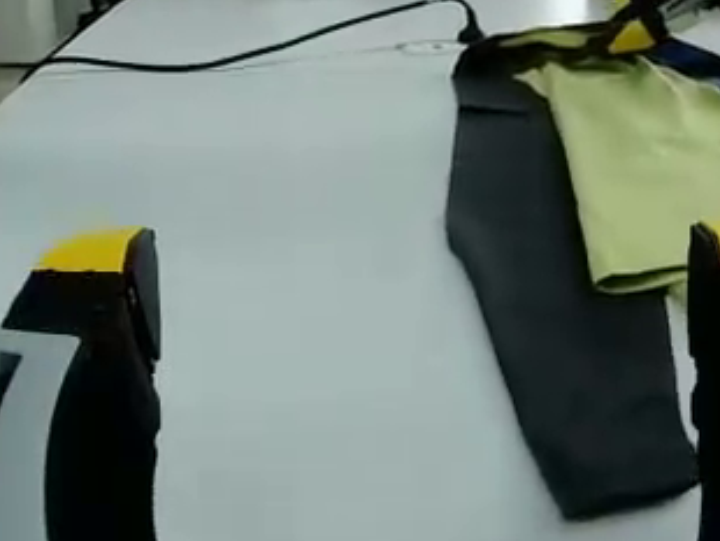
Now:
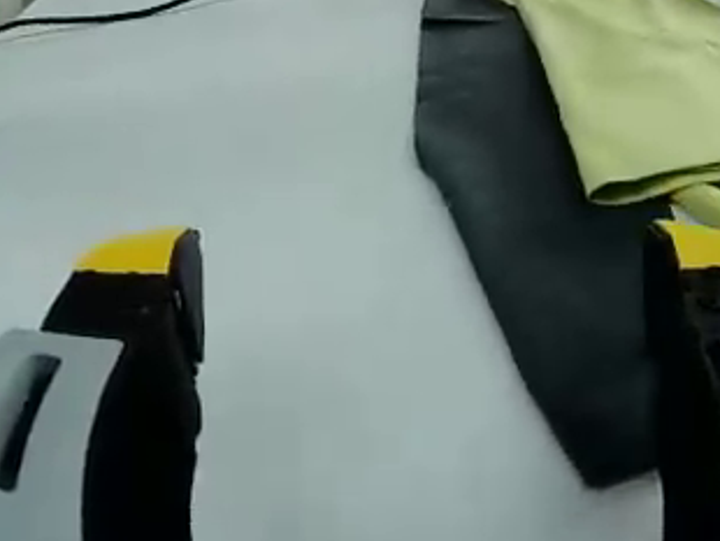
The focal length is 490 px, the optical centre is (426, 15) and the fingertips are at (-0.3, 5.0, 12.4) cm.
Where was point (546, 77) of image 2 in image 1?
[568, 170]
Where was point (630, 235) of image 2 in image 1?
[625, 321]
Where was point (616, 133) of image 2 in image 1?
[626, 227]
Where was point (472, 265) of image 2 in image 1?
[492, 345]
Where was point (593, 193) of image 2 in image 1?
[598, 283]
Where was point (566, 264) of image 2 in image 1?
[569, 342]
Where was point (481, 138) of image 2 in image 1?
[505, 224]
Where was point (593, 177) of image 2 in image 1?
[600, 268]
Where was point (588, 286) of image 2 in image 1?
[587, 366]
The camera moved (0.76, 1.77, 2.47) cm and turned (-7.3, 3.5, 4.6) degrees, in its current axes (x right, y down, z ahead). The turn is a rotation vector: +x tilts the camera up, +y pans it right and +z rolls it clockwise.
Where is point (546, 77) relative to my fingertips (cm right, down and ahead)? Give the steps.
Match in image 1: (568, 170)
Lens distortion: too large to triangulate
Depth ≈ 27.9 cm
Right of the camera ≈ 7.0 cm
Down from the camera ≈ 3.6 cm
Offset = (right, down, depth) − fingertips = (7.0, 3.6, 27.9) − (-0.3, 5.0, 12.4) = (7.3, -1.4, 15.5) cm
Between the fingers? no
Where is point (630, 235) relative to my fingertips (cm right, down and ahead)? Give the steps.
Match in image 1: (625, 321)
Lens distortion: too large to triangulate
Depth ≈ 15.4 cm
Right of the camera ≈ 7.4 cm
Down from the camera ≈ 8.0 cm
Offset = (right, down, depth) − fingertips = (7.4, 8.0, 15.4) − (-0.3, 5.0, 12.4) = (7.7, 3.0, 3.0) cm
Between the fingers? no
